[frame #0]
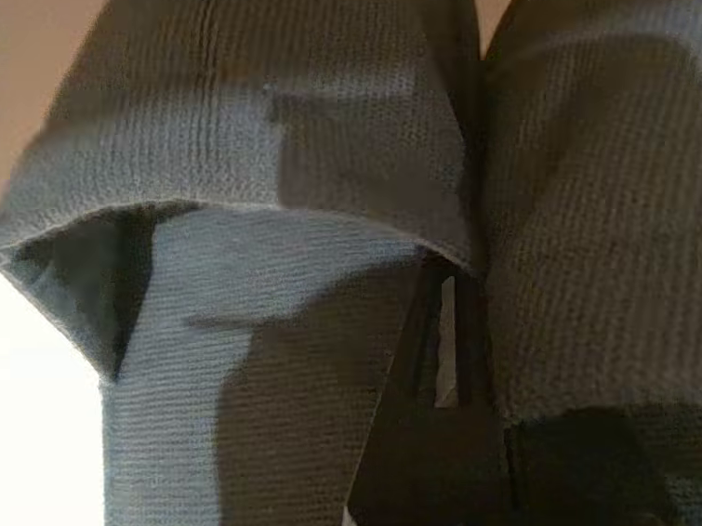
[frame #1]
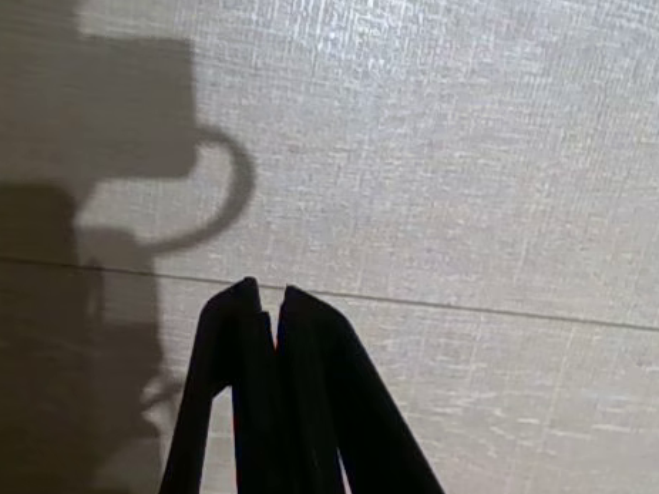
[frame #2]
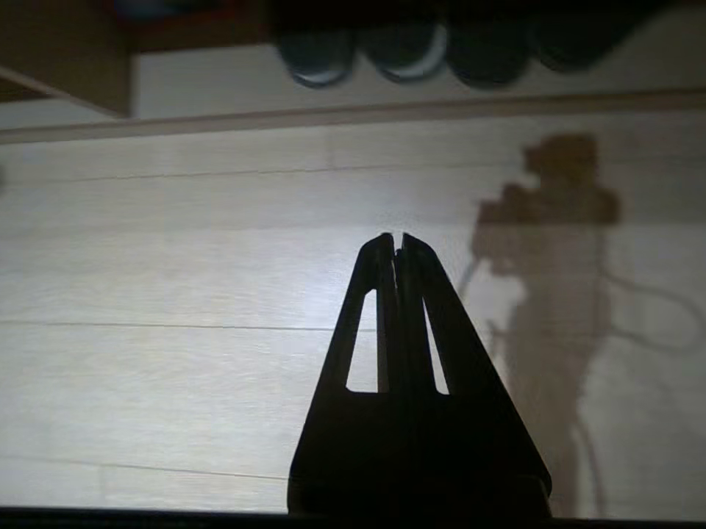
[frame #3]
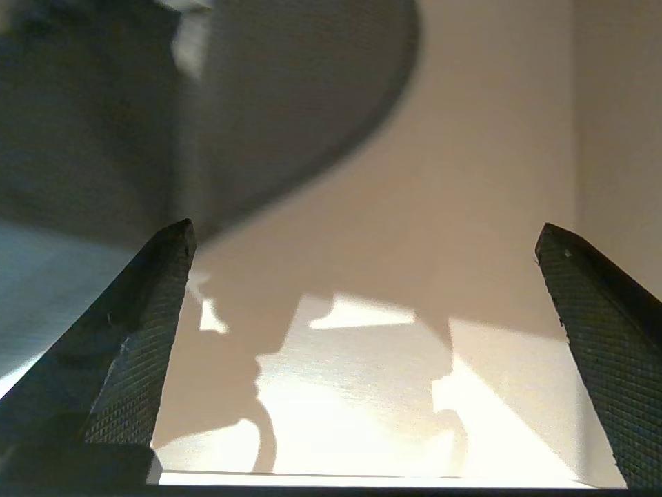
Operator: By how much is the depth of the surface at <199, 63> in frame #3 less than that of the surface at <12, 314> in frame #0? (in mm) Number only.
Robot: 57
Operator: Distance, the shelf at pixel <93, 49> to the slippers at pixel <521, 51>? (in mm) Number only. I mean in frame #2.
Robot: 432
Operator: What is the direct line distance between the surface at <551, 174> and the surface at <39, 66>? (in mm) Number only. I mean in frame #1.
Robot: 242
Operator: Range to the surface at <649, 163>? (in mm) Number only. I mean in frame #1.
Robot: 458
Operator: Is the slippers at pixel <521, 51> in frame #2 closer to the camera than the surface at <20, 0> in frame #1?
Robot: nope
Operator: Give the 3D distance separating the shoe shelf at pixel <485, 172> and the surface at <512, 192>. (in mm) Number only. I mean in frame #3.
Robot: 23
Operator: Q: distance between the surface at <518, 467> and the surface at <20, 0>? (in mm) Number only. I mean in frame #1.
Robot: 342
